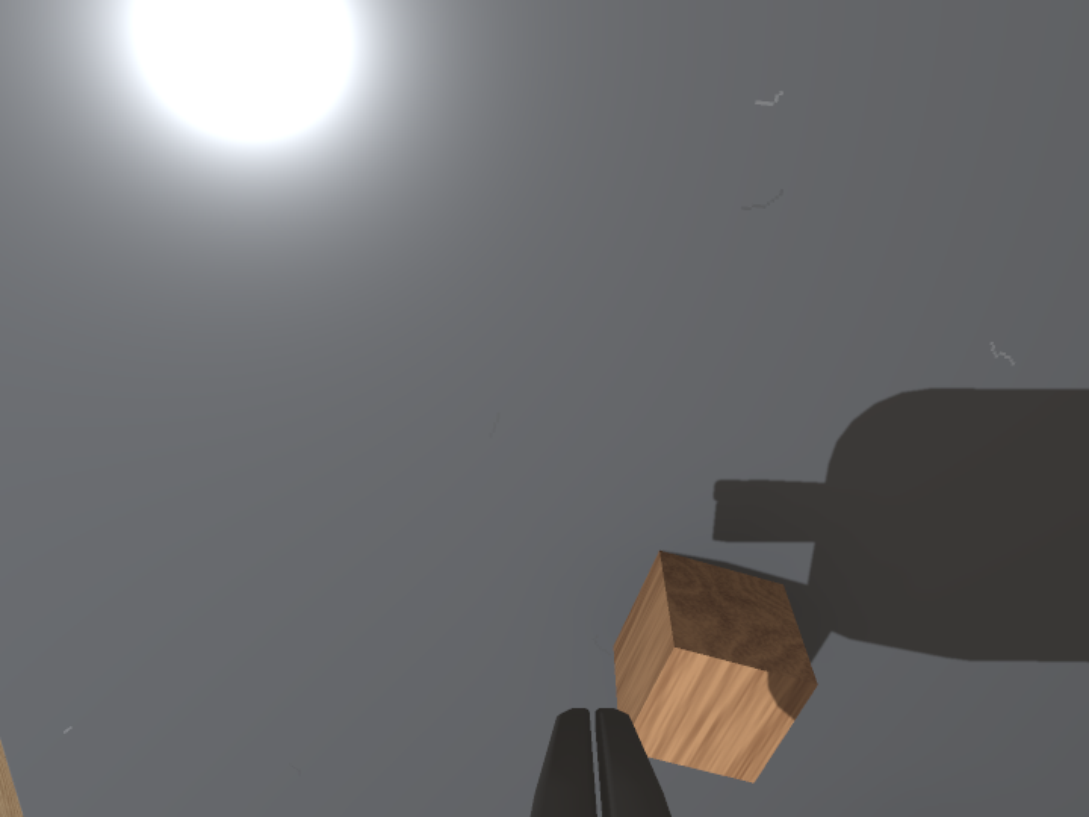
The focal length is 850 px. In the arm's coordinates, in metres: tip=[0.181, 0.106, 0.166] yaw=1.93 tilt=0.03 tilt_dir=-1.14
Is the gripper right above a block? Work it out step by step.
Block: pixel (711, 667)
Where the gripper would land: (584, 471)
Gap right in the picture ≈ 0.029 m
Gap up in the picture ≈ -0.030 m
Picture right, in the arm's axes = (cos(yaw), sin(yaw)) = (cos(1.93), sin(1.93)) = (-0.352, 0.936)
Picture up, in the arm's axes = (-sin(yaw), cos(yaw)) = (-0.936, -0.352)
Move = gap right × picture right + gap up × picture up = 0.029 × (-0.352, 0.936) + (-0.030) × (-0.936, -0.352) = (0.018, 0.038) m
New position = tip + move = (0.181, 0.106) + (0.018, 0.038) = (0.199, 0.144) m
Distance to move = √(0.018² + 0.038²) = 0.042 m
Lined up (within 0.02 m)? 0.042 ≥ 0.02, so no
